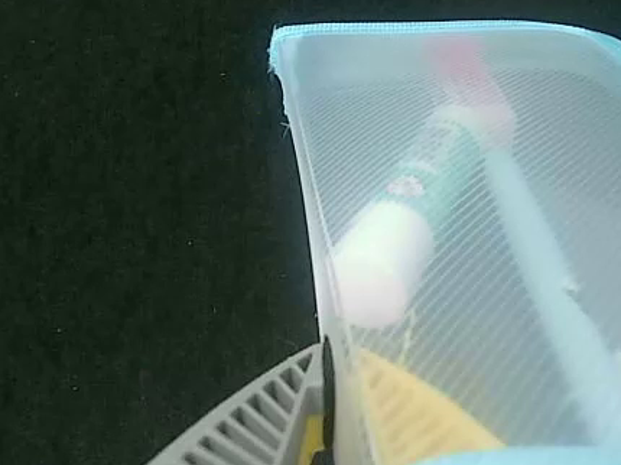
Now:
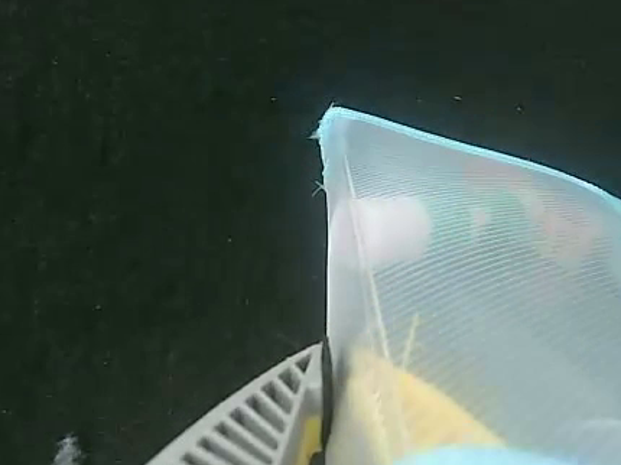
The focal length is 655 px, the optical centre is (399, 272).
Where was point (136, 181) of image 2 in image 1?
[71, 121]
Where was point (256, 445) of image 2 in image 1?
on the gripper
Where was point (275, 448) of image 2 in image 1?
on the gripper
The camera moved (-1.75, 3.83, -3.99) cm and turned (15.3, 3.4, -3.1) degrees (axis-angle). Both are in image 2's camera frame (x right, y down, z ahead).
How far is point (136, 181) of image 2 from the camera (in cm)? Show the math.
Match in image 1: (71, 121)
Lens distortion: small
Corrected for the turn = (71, 121) rotated by (-15.3, -3.4, 3.1) degrees = (35, 278)
Disparity in x = 35 - 136 = -101 px
Pixels from centre = 35 - 399 = -364 px
Depth = (focal length × move right - pixels from centre × move ahead) / disparity = (655 × (-1.75) - (-364) × (-3.99)) / (-101) = (-1146.25 - 1452.36) / (-101) = -2598.61 / (-101) = 25.7 cm
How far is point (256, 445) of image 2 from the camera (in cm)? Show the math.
Match in image 1: it moves with the camera, so can't triangulate
Estimated depth ≈ 10.5 cm
